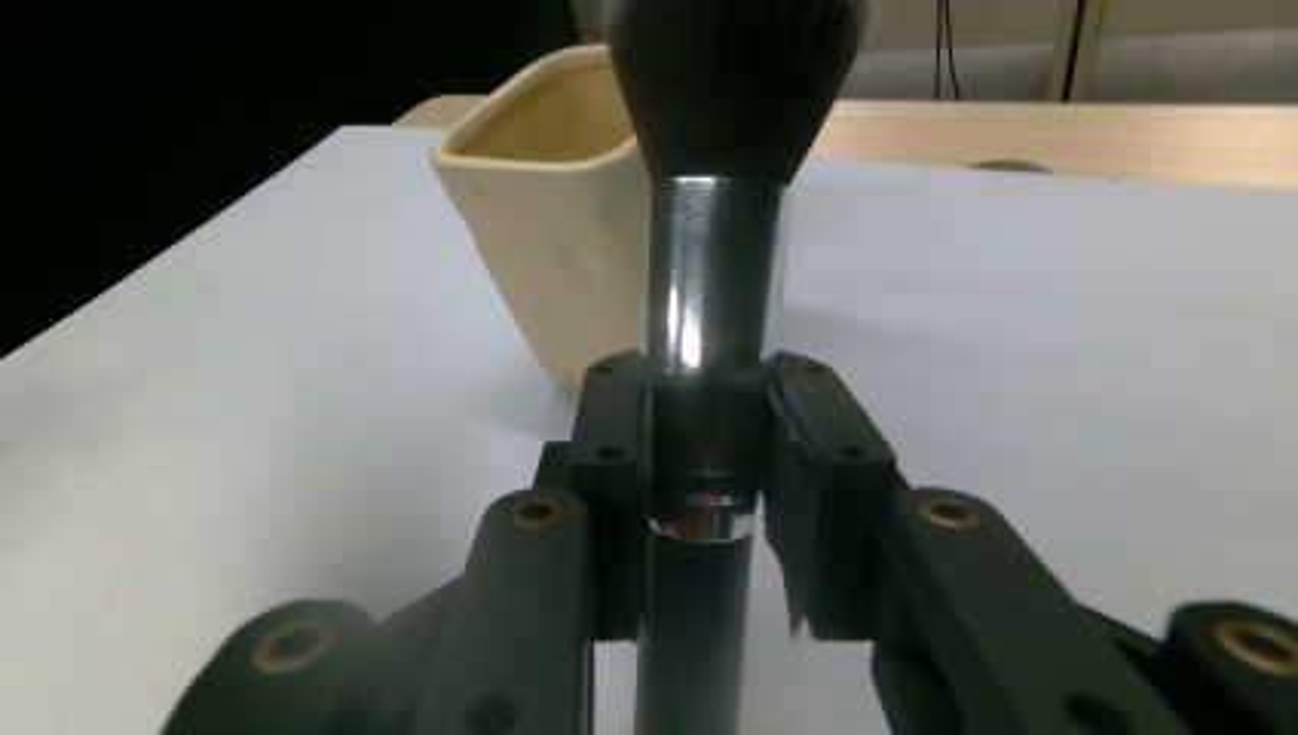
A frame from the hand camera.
**Question:** Suppose the cup at pixel (534, 191) is pushed on its left side, camera view. Does it slide toward the makeup brush at pixel (733, 68)?
**Answer:** yes

**Question:** Consider two claims. First: the metal ferrule at pixel (714, 292) is farther from the lens than the cup at pixel (534, 191). Second: the cup at pixel (534, 191) is farther from the lens than the metal ferrule at pixel (714, 292). Which one is correct, the first claim or the second claim?
**Answer:** the second claim

**Question:** To push the cup at pixel (534, 191) toward the makeup brush at pixel (733, 68), should I put my hand on the right or left side of the cup at pixel (534, 191), as seen from the camera?
**Answer:** left

